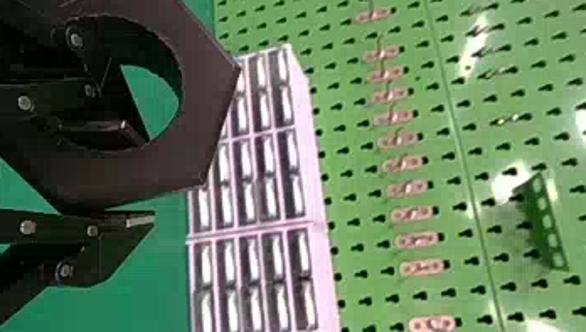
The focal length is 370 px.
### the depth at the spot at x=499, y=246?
About 62.5 cm.

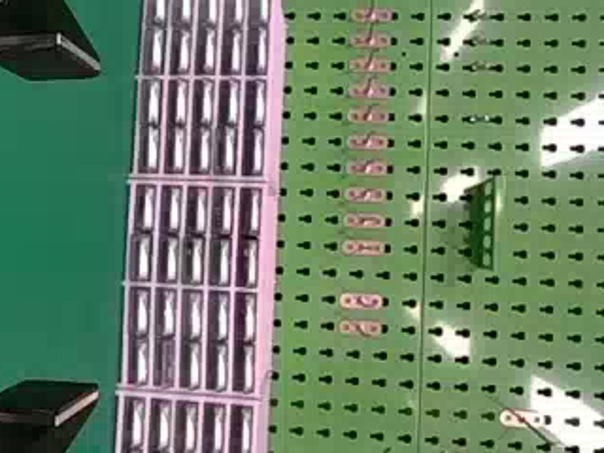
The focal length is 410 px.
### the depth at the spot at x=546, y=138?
About 74.9 cm.

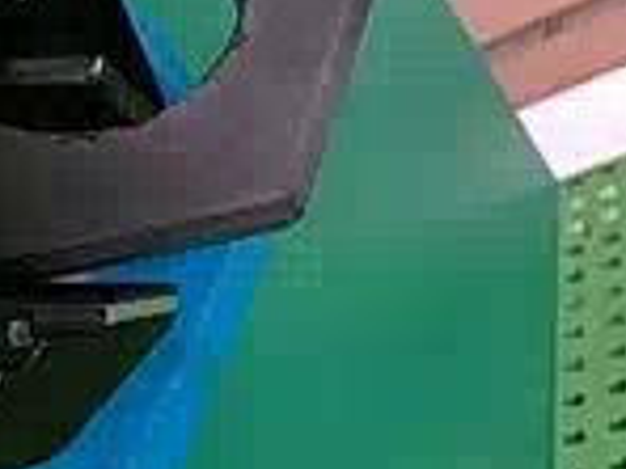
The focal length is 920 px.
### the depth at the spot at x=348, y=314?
About 68.2 cm.

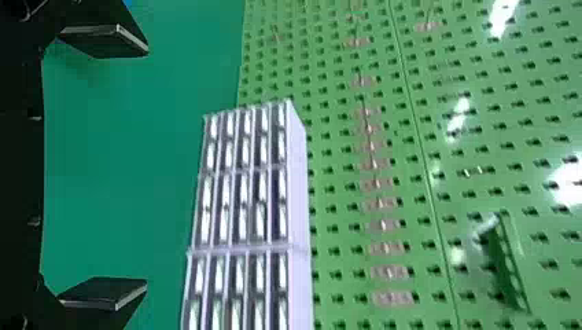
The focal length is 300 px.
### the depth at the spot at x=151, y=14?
About 58.8 cm.

